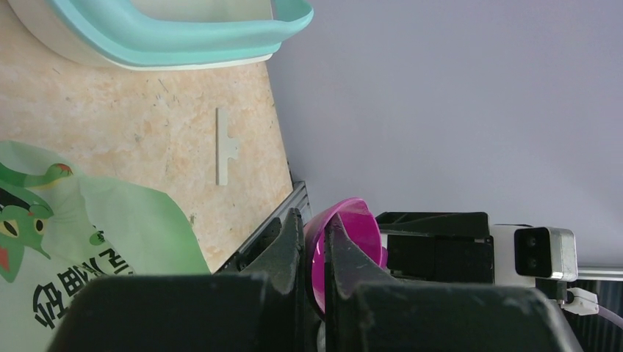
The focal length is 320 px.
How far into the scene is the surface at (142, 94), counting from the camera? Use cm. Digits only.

45.3

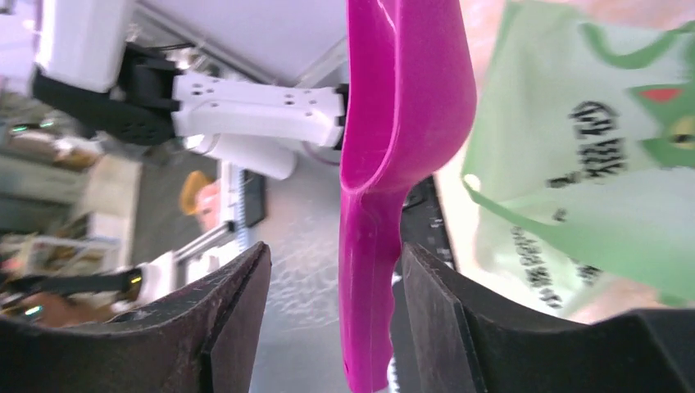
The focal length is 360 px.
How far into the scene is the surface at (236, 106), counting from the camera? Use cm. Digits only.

39.9

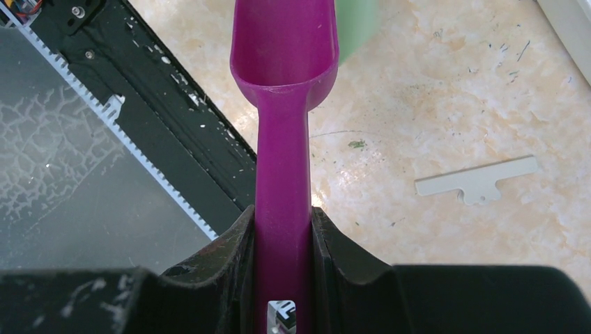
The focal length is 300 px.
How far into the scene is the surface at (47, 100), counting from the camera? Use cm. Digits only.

40.7

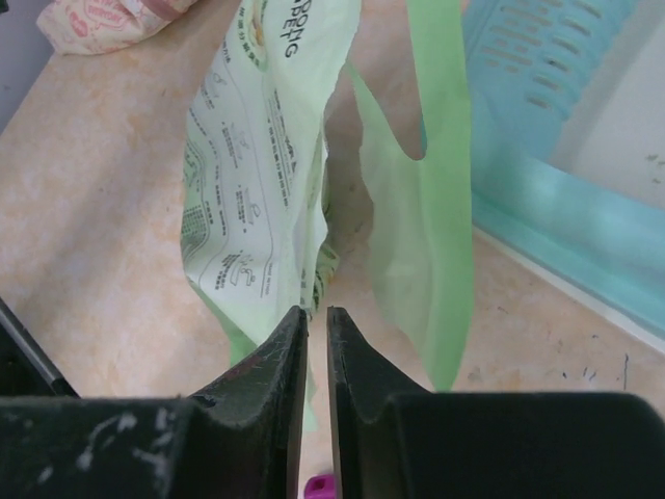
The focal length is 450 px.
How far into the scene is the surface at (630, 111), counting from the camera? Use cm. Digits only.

33.8

